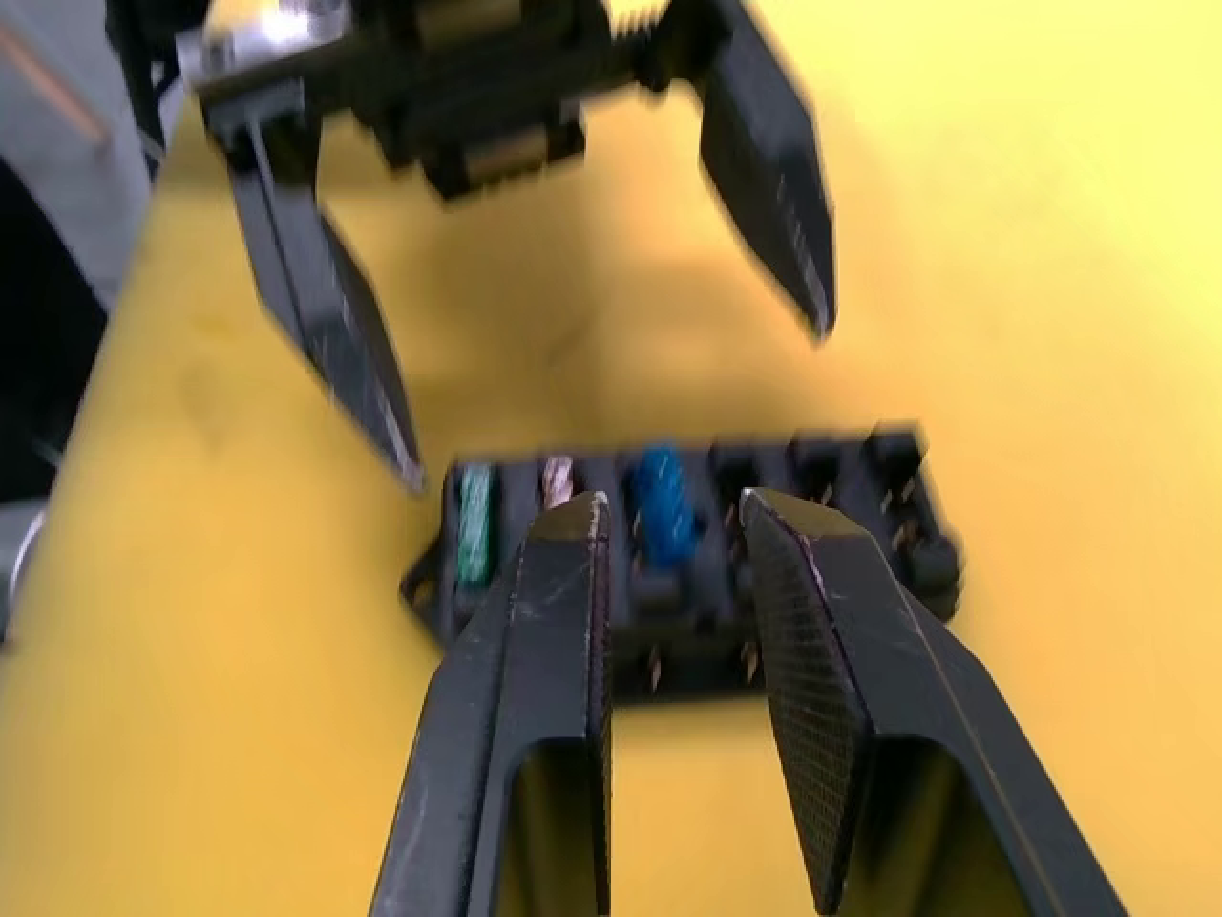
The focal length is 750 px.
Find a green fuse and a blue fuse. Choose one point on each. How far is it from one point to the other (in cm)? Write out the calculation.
Green fuse: pixel (478, 476), depth ≈ 13.4 cm
Blue fuse: pixel (669, 533), depth ≈ 12.7 cm
Offset in the image plane ≈ 3.5 cm
Depth offset = 13.4 − 12.7 = 0.7 cm
Distance = √(offset in the image plane² + depth offset²) = √(3.5² + 0.7²) = 3.6 cm
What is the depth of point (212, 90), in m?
0.140
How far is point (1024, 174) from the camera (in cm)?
21.4
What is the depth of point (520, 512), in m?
0.134
